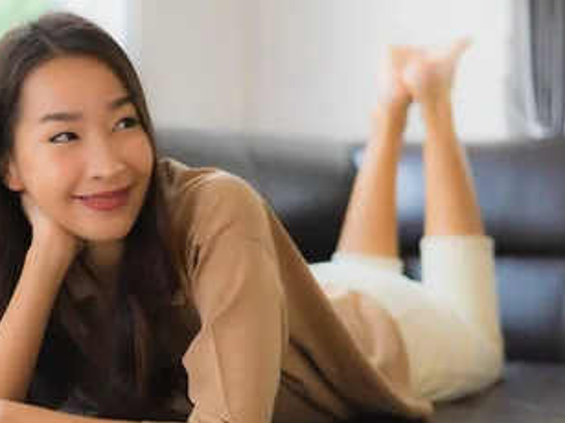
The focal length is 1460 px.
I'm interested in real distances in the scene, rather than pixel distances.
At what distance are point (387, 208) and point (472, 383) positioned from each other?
1.81 ft

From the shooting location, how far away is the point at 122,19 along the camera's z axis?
12.6ft

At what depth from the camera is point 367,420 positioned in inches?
91.0

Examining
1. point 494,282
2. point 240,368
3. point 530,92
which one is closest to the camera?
point 240,368

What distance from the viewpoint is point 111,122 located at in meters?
1.87

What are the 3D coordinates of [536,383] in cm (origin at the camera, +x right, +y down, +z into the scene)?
(47, 32, 275)

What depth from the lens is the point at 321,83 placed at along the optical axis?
427 cm

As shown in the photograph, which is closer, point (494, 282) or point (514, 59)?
point (494, 282)

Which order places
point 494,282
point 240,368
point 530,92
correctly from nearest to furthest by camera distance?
point 240,368, point 494,282, point 530,92

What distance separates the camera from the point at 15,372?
6.26 ft

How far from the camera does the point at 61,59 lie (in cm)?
187

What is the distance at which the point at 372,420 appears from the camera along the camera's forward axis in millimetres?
2315

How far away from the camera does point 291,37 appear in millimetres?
4319

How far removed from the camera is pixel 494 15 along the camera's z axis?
3.96 meters

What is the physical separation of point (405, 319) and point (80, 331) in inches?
32.5

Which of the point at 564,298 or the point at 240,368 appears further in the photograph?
the point at 564,298

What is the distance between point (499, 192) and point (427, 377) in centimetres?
76

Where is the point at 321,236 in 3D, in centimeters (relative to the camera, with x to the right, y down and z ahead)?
(8, 5, 322)

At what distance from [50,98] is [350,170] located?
1600 mm

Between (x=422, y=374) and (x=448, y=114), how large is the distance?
0.71m

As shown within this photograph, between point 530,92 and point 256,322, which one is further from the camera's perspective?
point 530,92

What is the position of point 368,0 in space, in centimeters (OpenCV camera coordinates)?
(24, -60, 417)

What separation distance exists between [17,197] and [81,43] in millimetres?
253
